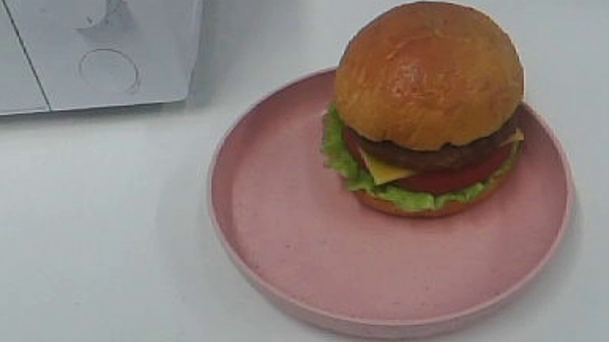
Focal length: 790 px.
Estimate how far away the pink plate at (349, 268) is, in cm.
44.4
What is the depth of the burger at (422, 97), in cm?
42.8
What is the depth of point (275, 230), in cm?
46.1
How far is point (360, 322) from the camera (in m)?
0.394
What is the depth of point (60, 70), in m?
0.503
